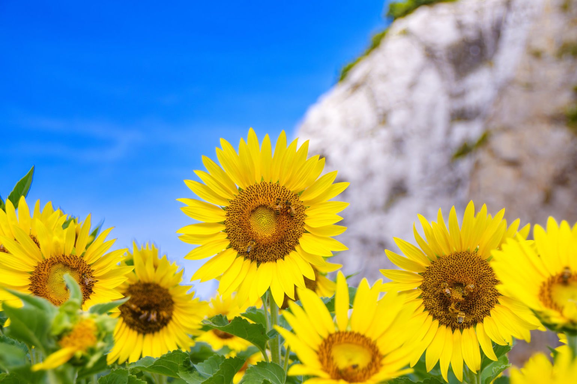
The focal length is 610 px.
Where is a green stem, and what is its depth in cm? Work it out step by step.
Location: (273, 323)
Edge pixels: (269, 288), (276, 363)
Apparent size = sqrt((276 - 269)**2 + (363 - 288)**2) = 75 px
True size ~ 6.6 cm
Depth = focal length * true size / apparent size = 610 * 6.6 / 75 = 53.7 cm
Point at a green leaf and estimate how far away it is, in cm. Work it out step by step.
Location: (240, 330)
Edge pixels: (203, 320), (268, 339)
Apparent size = sqrt((268 - 203)**2 + (339 - 320)**2) = 68 px
True size ~ 5.6 cm
Depth = focal length * true size / apparent size = 610 * 5.6 / 68 = 50.2 cm
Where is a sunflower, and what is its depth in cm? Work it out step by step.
Location: (459, 290)
Edge pixels: (452, 208), (462, 378)
Apparent size = sqrt((462 - 452)**2 + (378 - 208)**2) = 170 px
True size ~ 14.0 cm
Depth = focal length * true size / apparent size = 610 * 14.0 / 170 = 50.2 cm
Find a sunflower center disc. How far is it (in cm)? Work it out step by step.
Location: (265, 222)
Edge pixels: (229, 239), (302, 203)
Apparent size = sqrt((302 - 229)**2 + (239 - 203)**2) = 81 px
True size ~ 7.3 cm
Depth = focal length * true size / apparent size = 610 * 7.3 / 81 = 55.0 cm
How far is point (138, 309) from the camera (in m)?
0.62
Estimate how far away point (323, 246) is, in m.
0.53
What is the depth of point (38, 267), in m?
0.53
